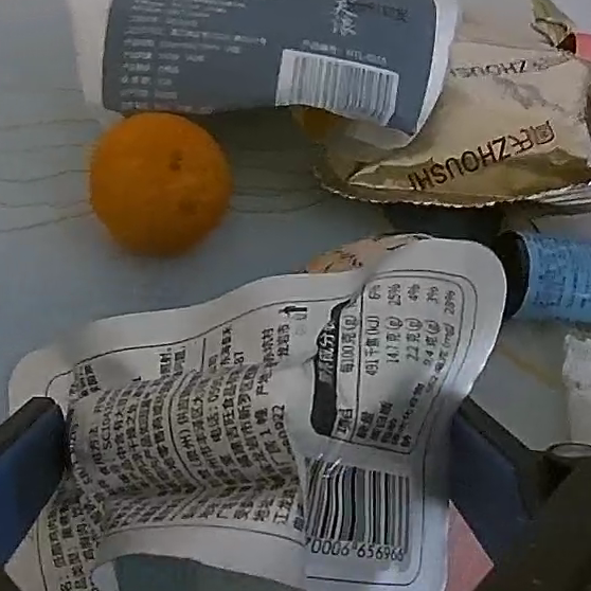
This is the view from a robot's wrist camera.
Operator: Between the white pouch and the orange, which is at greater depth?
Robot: orange
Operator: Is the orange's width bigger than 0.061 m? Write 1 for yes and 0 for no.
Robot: 0
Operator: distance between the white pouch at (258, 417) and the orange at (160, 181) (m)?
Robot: 0.083
